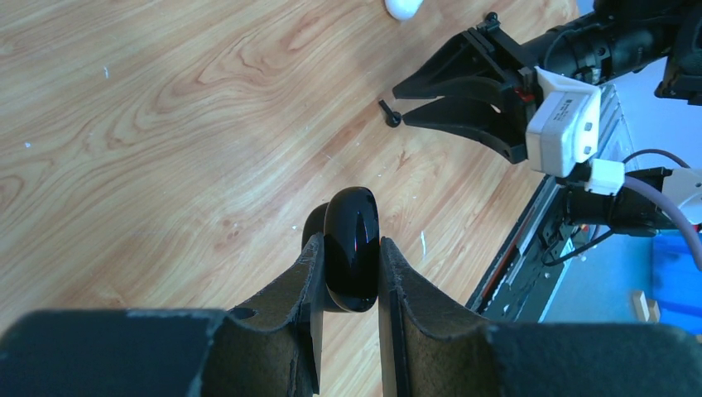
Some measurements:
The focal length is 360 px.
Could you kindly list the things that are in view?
In view are a wood-grain surface, black gripper fingers, a glossy black rounded object, a second robotic gripper with a white module, a small black item, a white rounded object, cables and some blue items at the right.
Check which of the spot at (351, 248) and the surface at (206, 262) is farther from the camera. Reply in plain English.
The surface at (206, 262) is the farther one.
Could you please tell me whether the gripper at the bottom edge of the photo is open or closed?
Its fingers look nearly closed, with a glossy black rounded object at their tips.
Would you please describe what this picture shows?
A wrist camera looks down past black gripper fingers at a light wood-grain surface, with a glossy black rounded object at the fingertips, a second black robotic gripper at the upper right beside a small black item, and a white rounded object at the top edge.
